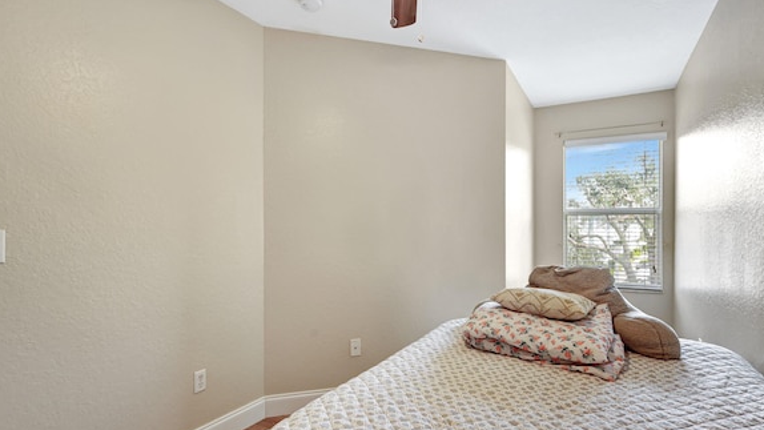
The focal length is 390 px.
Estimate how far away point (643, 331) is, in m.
1.628
